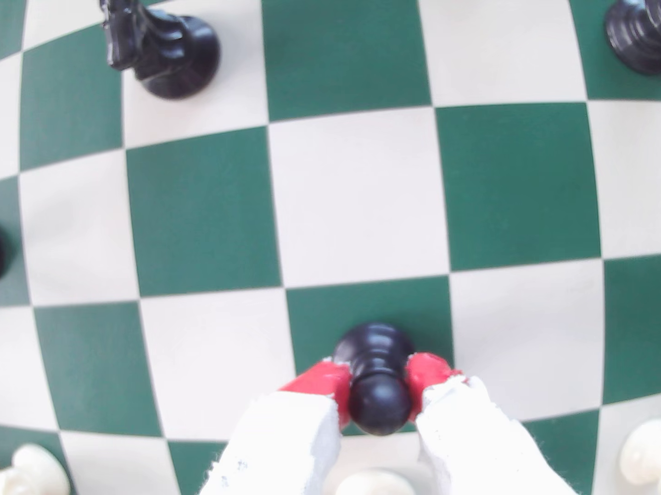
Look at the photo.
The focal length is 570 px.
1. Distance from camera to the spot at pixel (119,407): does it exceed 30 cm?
no
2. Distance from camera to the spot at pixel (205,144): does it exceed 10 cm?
yes
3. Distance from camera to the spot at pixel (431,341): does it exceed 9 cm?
yes
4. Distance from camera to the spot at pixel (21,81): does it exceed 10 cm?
yes
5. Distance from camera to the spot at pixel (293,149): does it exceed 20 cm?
no
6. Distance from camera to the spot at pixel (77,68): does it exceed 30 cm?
no
